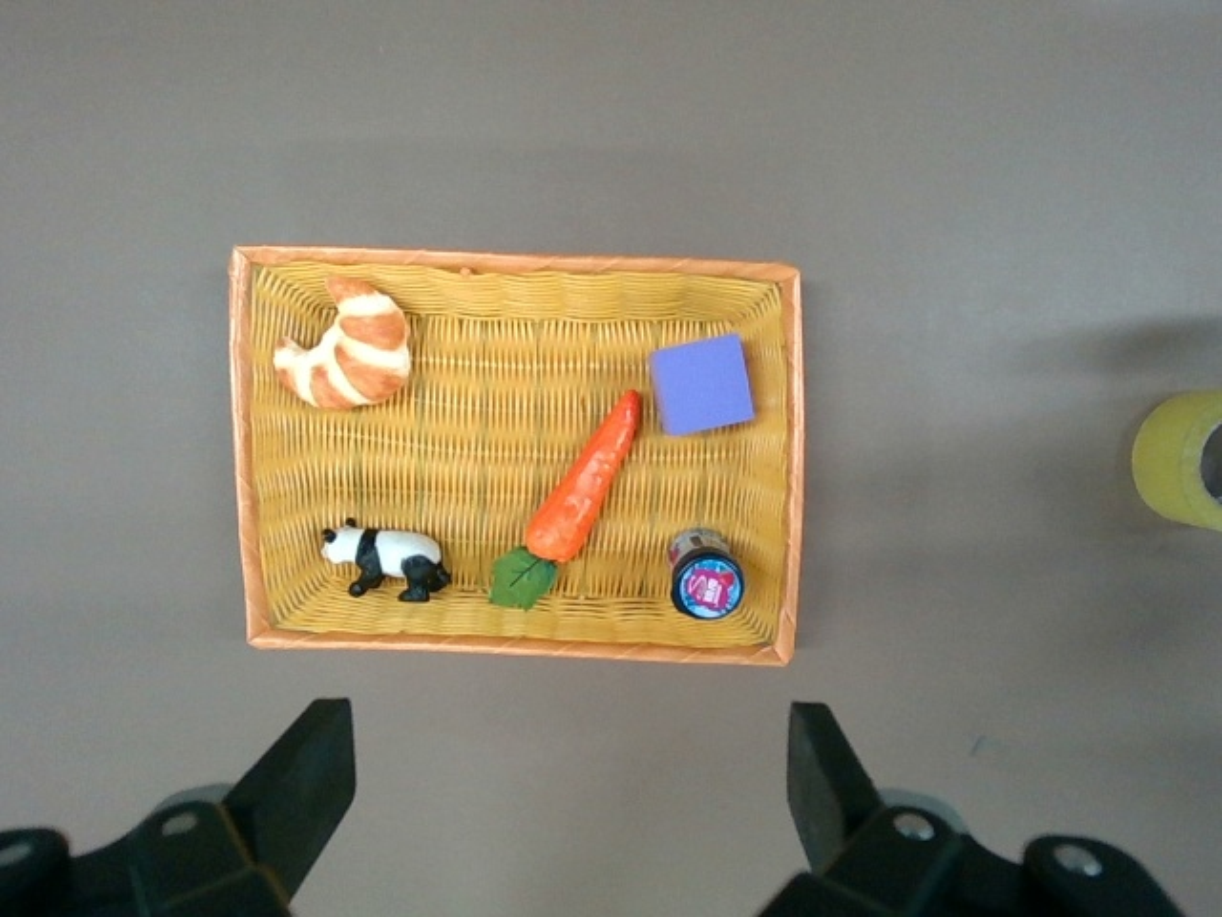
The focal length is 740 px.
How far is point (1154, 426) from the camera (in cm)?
57.1
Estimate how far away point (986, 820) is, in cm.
61.4
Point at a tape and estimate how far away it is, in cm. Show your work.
Position in the image: (1177, 447)
Edges: (1177, 396), (1177, 520)
Size in the image = 520 − 396 = 124 px
True size ≈ 9.6 cm
Distance = focal length × true size / size in the image = 740 × 9.6 / 124 = 57.3 cm
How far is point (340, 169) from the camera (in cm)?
56.3
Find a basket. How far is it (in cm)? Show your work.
Position in the image: (527, 344)
Edges: (235, 446), (802, 464)
Size in the image = √((802 − 235)² + (464 − 446)²) = 567 px
True size ≈ 39.7 cm
Distance = focal length × true size / size in the image = 740 × 39.7 / 567 = 51.8 cm
